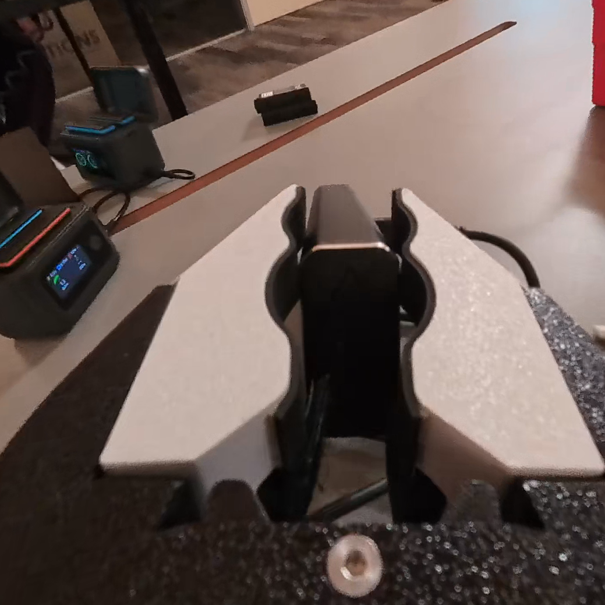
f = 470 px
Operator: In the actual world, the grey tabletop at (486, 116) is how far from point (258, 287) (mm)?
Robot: 361 mm
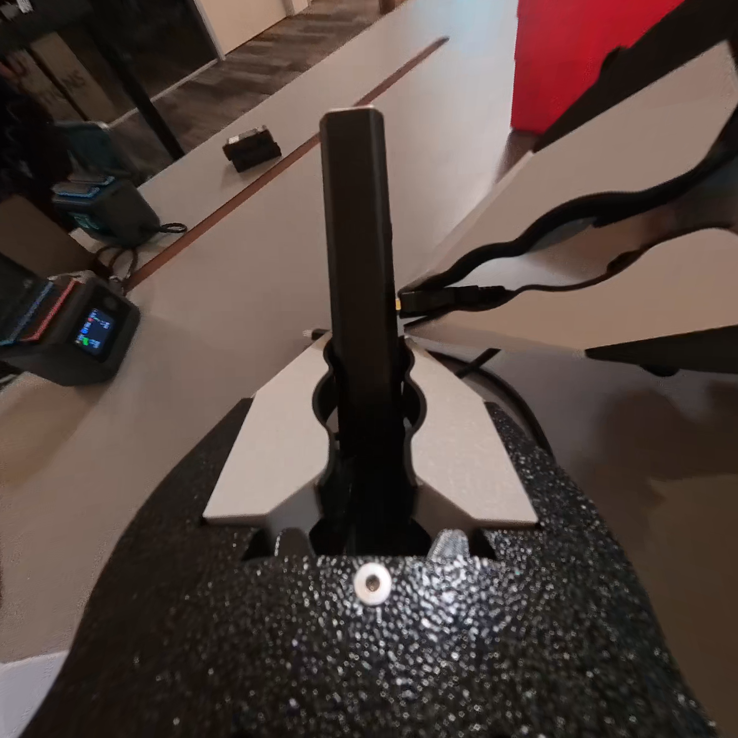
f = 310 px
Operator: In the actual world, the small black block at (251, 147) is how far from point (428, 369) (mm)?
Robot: 382 mm
